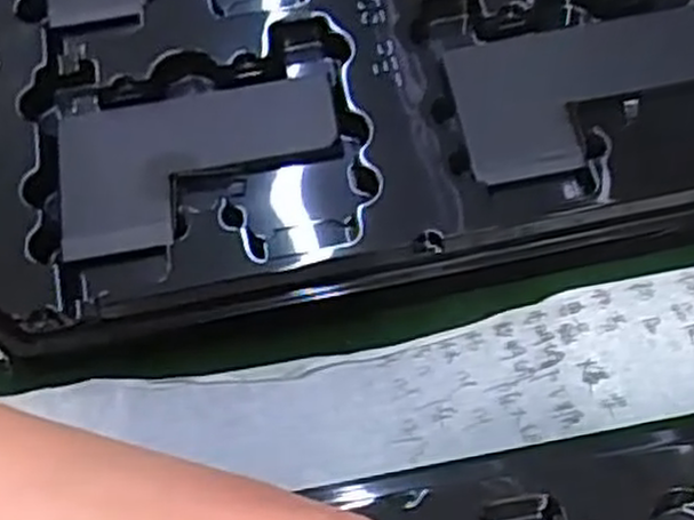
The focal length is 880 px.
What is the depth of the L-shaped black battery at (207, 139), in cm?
30.0
